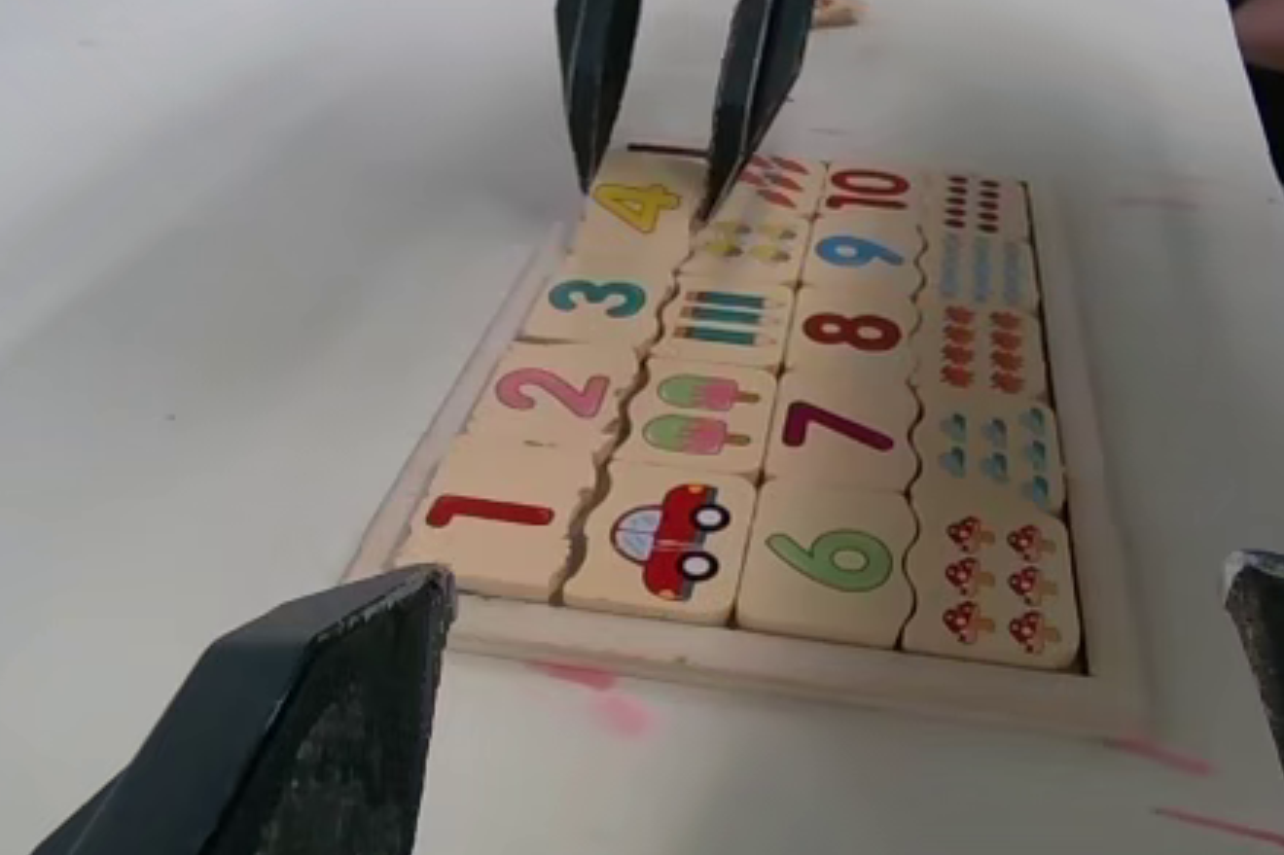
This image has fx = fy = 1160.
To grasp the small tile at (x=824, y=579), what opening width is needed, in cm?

2.6

